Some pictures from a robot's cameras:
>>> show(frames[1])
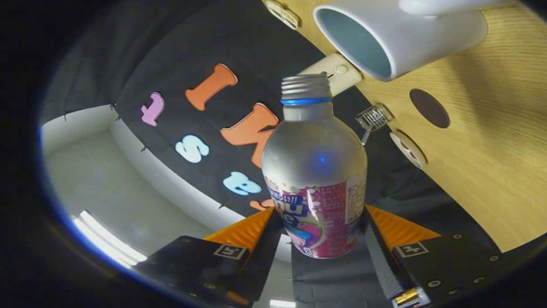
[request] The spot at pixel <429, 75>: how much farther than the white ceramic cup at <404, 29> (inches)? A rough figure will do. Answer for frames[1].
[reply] 4
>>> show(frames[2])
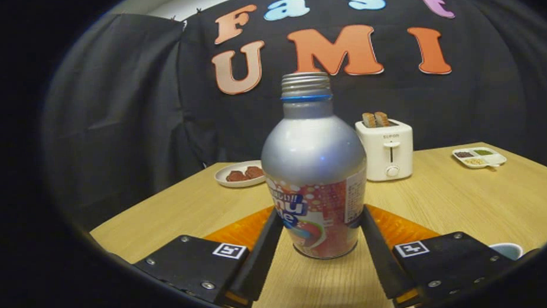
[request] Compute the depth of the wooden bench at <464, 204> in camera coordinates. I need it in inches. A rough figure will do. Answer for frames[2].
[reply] 9
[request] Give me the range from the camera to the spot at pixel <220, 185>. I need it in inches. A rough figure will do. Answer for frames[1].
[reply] 46
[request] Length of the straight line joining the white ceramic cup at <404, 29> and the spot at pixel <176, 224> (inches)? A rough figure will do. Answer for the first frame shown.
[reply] 91
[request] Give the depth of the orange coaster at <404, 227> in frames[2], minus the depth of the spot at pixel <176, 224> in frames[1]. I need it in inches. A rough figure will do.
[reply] -67
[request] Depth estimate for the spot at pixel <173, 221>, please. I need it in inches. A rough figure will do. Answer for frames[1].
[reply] 71
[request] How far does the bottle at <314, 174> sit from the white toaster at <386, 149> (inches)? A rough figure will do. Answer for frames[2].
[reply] 14
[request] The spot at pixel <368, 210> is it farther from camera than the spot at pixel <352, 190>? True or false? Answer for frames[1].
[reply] True.
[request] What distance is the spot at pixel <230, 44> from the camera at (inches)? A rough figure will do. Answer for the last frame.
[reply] 33
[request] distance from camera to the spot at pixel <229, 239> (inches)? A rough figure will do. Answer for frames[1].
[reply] 4
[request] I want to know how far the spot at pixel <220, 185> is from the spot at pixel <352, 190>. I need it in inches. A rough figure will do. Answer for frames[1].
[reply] 46
